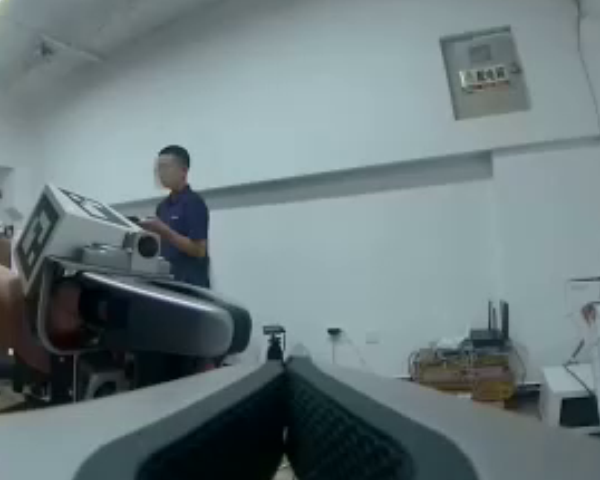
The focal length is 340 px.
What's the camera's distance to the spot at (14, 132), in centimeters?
Approx. 337.6 cm.
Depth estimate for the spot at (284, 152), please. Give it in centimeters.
Approx. 223.1 cm.
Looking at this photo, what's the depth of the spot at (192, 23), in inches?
Approx. 97.9 in.
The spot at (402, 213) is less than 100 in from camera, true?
Yes.
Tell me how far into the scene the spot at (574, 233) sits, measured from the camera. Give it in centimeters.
Approx. 163.0 cm.
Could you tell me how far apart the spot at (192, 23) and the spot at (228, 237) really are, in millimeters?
Approx. 1879 mm.
